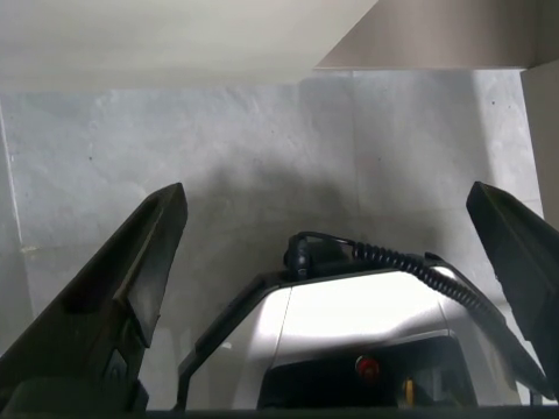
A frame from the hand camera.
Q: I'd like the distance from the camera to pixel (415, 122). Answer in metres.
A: Roughly 0.688 m.
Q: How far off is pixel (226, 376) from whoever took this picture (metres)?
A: 0.447 m.
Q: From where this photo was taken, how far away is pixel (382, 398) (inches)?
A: I'd estimate 18.4 in.
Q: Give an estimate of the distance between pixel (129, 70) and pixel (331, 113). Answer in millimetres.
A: I'd say 373 mm.
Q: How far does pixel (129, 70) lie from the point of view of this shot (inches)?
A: Somewhere near 14.6 in.
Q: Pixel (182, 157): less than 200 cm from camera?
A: Yes
